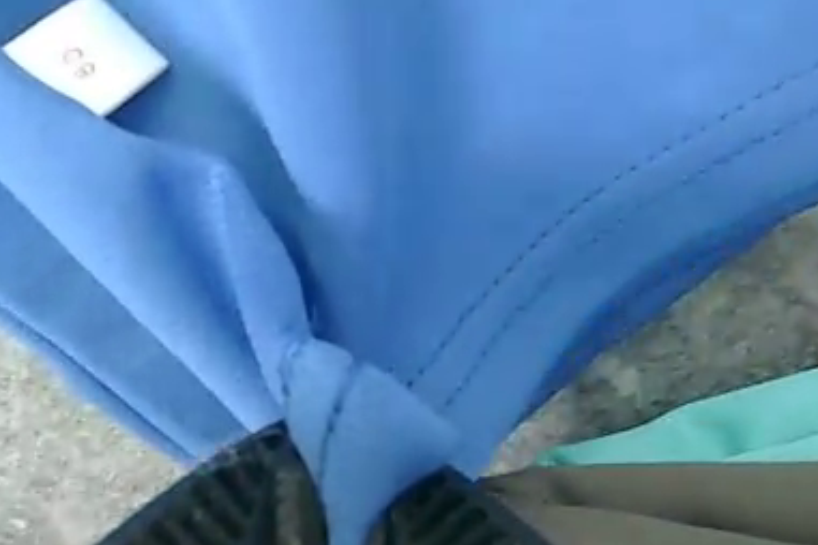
Taking depth into account, what's the distance between the small white tag at column 86, row 50 and the blue shirt at column 411, row 95?
Answer:
4.8 centimeters.
Measure the width of the small white tag from the image.
Answer:
1.6 centimeters.
How far does the camera sit from the blue shirt?
Answer:
14.3 centimeters.
